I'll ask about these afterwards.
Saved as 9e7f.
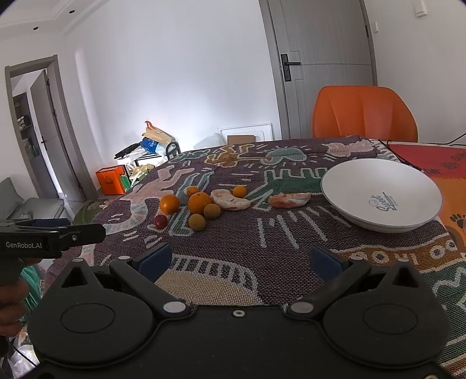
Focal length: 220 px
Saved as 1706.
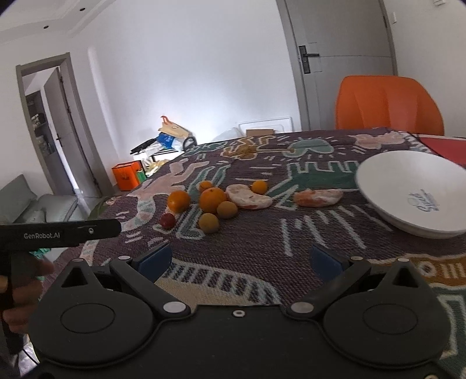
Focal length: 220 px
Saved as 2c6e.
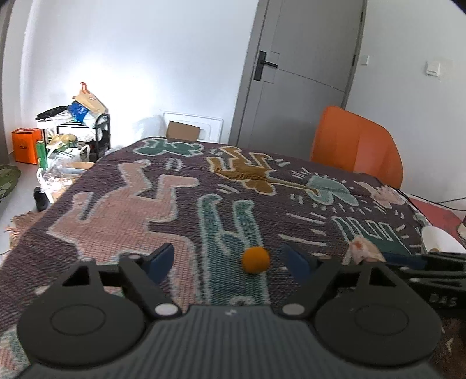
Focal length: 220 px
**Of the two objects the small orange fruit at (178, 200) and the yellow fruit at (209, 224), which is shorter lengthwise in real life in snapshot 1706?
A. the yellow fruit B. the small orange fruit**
A.

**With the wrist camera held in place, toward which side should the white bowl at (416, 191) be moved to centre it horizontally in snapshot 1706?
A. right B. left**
B.

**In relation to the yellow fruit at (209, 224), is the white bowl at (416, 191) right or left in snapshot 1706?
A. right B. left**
A.

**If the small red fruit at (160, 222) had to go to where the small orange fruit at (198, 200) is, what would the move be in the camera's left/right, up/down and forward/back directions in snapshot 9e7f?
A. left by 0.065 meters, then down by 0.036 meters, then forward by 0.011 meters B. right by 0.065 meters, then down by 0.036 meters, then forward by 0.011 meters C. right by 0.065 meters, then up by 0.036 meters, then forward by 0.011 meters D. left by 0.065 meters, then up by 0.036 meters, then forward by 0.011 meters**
C.

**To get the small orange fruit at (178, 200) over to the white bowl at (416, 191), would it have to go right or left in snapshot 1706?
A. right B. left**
A.

